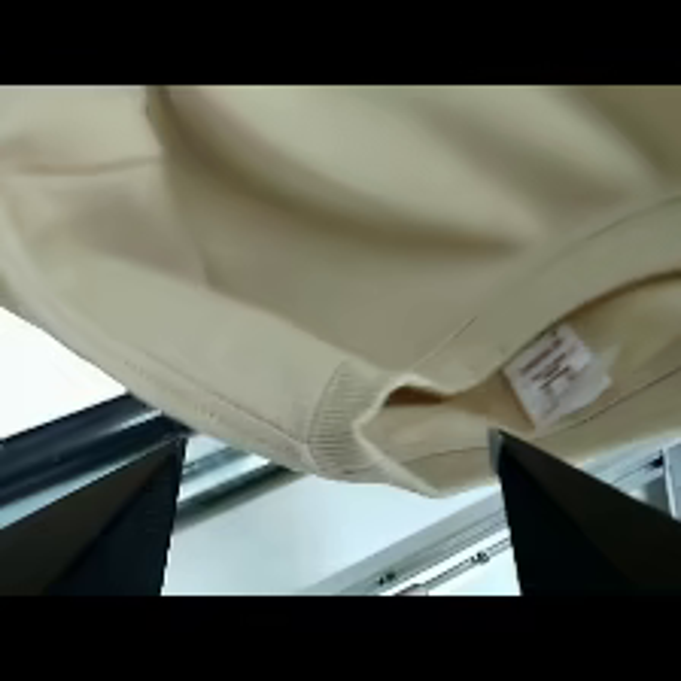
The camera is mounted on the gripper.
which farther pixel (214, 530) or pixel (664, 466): Pixel (664, 466).
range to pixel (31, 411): 33 centimetres.
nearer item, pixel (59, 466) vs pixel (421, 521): Pixel (59, 466).
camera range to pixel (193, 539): 36 centimetres.
